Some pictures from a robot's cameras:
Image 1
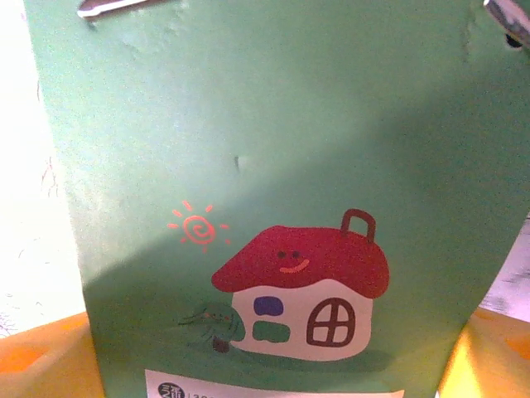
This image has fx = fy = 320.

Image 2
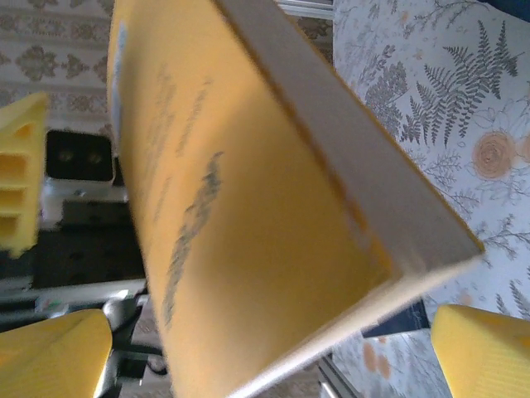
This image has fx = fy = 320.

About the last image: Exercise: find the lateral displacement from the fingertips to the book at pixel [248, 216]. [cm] left by 0.6 cm
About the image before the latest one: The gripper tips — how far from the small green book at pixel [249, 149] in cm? approximately 5.7 cm
